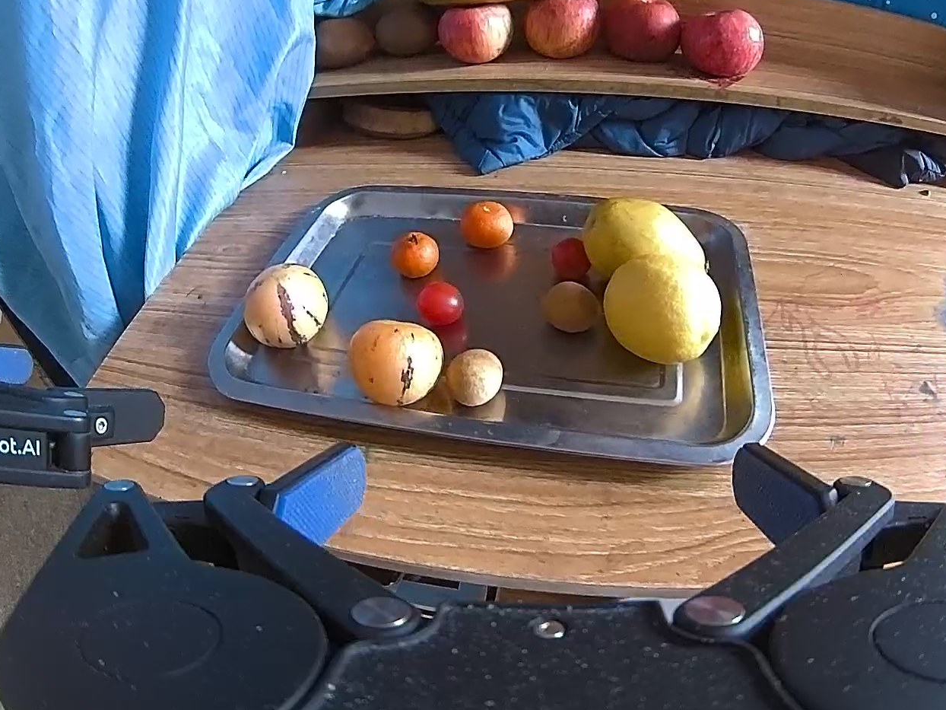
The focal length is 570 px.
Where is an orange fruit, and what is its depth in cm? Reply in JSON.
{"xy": [394, 361], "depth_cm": 24.6}
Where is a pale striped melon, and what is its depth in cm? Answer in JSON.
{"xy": [285, 304], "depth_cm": 28.1}
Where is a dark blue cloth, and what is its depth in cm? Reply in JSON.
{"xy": [656, 133], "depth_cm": 45.3}
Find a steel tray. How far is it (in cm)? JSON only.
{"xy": [732, 426], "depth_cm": 25.8}
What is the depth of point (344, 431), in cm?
26.4
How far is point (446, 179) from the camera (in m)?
0.440
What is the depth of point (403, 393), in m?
0.252
